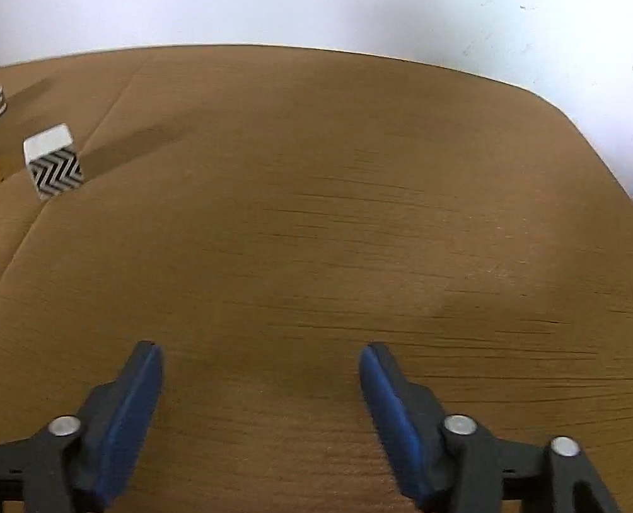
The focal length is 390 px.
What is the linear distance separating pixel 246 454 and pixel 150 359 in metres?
0.04

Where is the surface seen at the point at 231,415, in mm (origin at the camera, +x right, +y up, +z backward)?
(-27, -54, -120)

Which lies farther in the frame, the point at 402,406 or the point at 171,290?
the point at 171,290

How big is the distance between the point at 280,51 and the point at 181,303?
12.55 inches

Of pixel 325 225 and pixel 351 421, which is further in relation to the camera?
pixel 325 225

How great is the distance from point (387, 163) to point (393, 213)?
4.7cm

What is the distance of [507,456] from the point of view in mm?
71

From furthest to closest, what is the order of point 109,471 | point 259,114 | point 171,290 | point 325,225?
point 259,114 → point 325,225 → point 171,290 → point 109,471

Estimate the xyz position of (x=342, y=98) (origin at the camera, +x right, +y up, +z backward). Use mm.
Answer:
(23, 126, -290)

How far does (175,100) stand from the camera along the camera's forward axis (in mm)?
266

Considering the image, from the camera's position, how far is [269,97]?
0.28 meters

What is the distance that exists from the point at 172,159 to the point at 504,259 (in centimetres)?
19.6

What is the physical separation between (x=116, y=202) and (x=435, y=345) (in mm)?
171

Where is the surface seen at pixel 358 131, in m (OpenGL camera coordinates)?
(0.030, 0.085, -0.255)

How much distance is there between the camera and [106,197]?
0.609ft

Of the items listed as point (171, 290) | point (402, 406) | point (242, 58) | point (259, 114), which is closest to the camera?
point (402, 406)

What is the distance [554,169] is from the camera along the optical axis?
0.878 ft

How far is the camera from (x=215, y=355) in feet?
0.44

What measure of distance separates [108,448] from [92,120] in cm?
26.1

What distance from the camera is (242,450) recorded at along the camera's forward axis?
0.369ft

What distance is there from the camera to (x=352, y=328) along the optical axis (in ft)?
0.49

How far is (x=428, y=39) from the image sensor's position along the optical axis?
0.36 meters

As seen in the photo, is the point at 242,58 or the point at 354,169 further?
the point at 242,58
